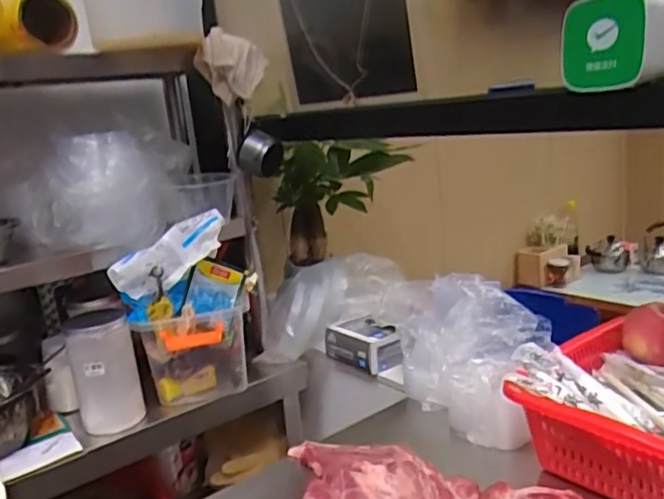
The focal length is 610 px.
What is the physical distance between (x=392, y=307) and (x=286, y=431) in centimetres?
37.9

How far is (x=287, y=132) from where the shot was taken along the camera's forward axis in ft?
3.793

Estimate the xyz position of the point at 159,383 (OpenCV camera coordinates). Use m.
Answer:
(-0.308, 0.238, 1.081)

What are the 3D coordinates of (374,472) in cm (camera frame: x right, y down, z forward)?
(4.8, 25.0, 67.8)

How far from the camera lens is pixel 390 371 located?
107.2 cm

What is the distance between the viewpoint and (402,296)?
43.82 inches

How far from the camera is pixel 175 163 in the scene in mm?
1267

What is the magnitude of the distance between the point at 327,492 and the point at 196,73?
82.4 cm

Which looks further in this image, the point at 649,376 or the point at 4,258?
the point at 4,258

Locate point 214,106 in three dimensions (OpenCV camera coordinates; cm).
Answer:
(-23.8, -29.0, 123.5)

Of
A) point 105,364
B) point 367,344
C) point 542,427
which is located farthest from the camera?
point 367,344

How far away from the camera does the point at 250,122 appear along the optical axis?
4.064 ft

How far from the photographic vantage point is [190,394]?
1102 millimetres

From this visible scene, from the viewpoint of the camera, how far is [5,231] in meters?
0.972

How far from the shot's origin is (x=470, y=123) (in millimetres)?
843

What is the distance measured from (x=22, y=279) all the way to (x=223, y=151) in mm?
534

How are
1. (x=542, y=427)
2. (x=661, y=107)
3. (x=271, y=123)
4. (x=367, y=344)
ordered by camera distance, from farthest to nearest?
(x=271, y=123) > (x=367, y=344) > (x=542, y=427) > (x=661, y=107)

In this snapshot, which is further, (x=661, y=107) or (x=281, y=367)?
(x=281, y=367)

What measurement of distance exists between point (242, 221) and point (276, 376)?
1.051 feet

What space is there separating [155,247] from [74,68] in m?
0.330

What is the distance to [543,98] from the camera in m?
0.688

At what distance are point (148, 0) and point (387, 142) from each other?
51.8cm
